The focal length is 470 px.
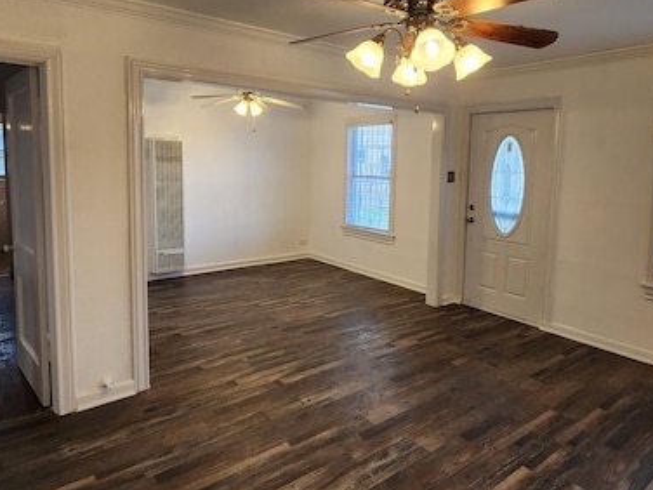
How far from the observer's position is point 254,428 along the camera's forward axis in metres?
2.82

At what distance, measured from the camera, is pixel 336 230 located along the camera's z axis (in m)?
6.68

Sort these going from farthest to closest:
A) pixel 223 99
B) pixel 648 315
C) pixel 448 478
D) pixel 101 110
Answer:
pixel 223 99, pixel 648 315, pixel 101 110, pixel 448 478

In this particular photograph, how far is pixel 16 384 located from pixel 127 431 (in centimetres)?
113

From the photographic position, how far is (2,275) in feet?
20.6

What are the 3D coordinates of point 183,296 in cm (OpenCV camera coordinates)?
(-155, 53, 531)

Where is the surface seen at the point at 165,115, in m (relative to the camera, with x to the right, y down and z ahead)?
(-1.96, -1.62, 5.76)

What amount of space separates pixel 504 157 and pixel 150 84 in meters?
4.20

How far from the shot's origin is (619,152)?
3.60m

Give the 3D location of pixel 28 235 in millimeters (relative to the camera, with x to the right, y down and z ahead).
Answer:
(-1926, -85, 3184)

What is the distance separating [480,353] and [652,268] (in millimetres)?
1490

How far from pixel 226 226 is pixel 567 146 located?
4.31 metres

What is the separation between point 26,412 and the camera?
9.99 ft

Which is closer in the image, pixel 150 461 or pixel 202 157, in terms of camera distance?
pixel 150 461

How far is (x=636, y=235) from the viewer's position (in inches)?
141

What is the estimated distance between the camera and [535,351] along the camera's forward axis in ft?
12.6

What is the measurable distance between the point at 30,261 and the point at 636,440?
386 cm

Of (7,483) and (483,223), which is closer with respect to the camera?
(7,483)

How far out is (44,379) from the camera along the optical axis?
10.2 feet

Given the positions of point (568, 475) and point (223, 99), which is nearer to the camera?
point (568, 475)

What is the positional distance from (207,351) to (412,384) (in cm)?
162

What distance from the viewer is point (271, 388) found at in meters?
3.26

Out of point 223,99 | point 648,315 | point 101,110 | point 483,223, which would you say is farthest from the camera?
point 223,99
